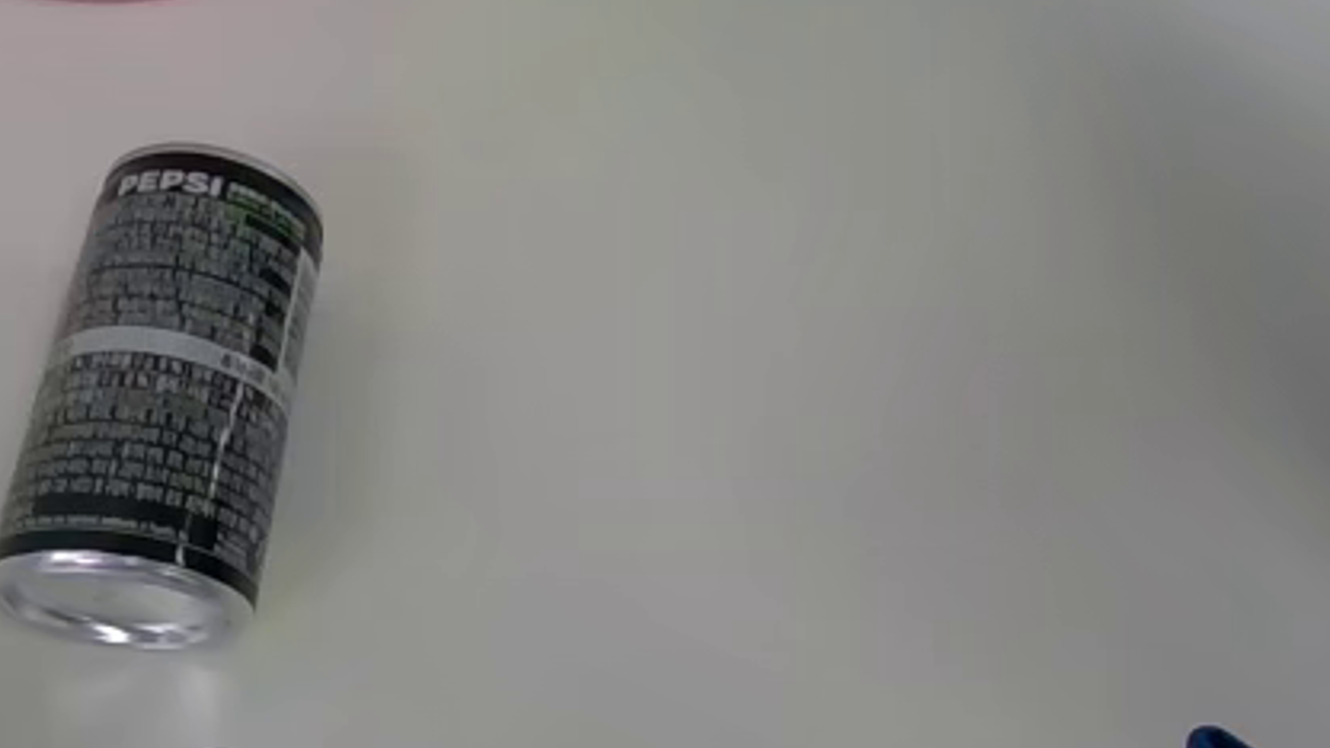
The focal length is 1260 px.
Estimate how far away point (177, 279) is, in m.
0.272
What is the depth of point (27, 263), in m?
0.316
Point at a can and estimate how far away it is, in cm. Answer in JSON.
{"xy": [148, 468], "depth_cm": 25.2}
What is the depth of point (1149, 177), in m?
0.425
